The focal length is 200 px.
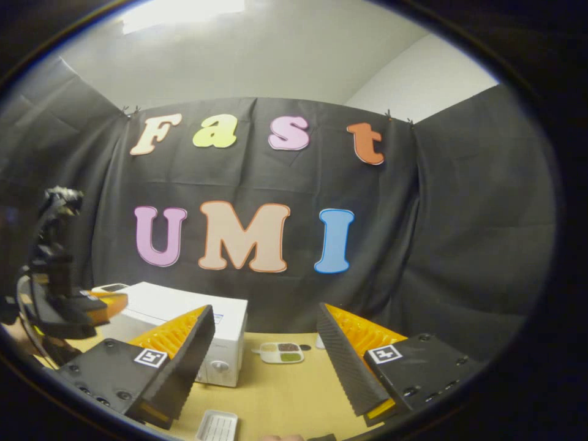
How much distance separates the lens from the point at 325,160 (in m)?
0.854

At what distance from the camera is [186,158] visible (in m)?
0.764

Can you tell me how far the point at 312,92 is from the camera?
69.80 inches

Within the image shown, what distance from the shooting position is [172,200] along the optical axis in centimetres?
73.1

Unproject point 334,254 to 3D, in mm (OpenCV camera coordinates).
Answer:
(178, 163, 821)

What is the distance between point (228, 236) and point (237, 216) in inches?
3.96

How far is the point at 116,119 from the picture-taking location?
651 millimetres

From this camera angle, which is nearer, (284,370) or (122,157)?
(284,370)

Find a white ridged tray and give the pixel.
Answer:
(217, 425)

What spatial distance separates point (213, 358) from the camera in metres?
0.318

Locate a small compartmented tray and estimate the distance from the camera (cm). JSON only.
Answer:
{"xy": [280, 352], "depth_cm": 58.4}

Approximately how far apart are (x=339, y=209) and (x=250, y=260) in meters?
0.449

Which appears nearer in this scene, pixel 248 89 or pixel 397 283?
pixel 397 283

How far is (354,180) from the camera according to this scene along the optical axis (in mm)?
863

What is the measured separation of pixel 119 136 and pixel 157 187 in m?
0.553

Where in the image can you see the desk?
[294,392]

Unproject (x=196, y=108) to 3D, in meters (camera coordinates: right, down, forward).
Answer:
(-0.493, -0.699, 0.803)

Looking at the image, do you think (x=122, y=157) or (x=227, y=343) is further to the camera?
(x=122, y=157)

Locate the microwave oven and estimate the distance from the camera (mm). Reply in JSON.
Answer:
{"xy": [229, 333], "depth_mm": 356}

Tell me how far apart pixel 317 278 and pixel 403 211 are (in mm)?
557

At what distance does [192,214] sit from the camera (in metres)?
0.740
